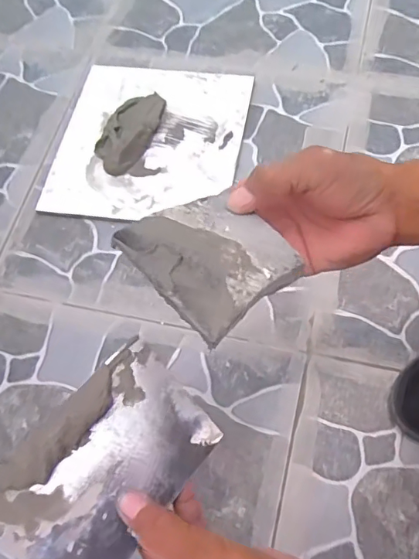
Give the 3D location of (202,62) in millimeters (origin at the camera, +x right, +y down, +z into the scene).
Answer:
(-9, -308, 697)

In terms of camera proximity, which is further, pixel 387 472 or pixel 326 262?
pixel 387 472

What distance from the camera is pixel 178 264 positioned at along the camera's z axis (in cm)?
27.1

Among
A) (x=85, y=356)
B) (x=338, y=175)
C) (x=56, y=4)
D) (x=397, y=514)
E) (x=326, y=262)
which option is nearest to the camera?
(x=338, y=175)

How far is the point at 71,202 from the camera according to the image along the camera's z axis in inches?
24.98

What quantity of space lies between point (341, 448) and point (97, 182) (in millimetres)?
429

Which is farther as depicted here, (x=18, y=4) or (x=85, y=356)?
(x=18, y=4)

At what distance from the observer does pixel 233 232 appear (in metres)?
0.292

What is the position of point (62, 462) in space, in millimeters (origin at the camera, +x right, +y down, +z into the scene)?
(-86, 108, 300)

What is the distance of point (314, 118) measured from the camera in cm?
63.9

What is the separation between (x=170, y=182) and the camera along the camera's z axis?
62.5cm

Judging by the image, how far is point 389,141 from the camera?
610mm

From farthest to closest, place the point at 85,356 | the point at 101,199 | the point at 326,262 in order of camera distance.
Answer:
the point at 101,199, the point at 85,356, the point at 326,262

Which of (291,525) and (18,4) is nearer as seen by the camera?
(291,525)

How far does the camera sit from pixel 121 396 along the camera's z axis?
1.056ft

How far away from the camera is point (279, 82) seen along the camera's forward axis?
66.6cm

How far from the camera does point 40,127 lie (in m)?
0.693

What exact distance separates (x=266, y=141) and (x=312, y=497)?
426 mm

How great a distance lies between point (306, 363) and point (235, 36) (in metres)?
0.485

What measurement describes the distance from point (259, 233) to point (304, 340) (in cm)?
26.8

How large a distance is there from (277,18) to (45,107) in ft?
1.174

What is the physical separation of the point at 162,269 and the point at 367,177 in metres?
0.138

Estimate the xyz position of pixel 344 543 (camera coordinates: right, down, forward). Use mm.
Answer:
(126, 246, 453)
